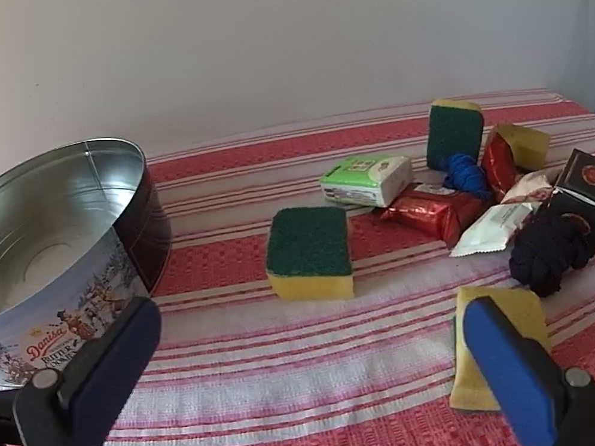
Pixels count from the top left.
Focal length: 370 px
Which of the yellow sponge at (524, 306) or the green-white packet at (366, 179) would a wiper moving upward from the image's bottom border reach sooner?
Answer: The yellow sponge.
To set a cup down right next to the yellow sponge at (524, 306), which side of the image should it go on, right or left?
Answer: Right.
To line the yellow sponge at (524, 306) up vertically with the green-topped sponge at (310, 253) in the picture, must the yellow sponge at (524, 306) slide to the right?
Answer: No.
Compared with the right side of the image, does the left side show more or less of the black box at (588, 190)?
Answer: Less.
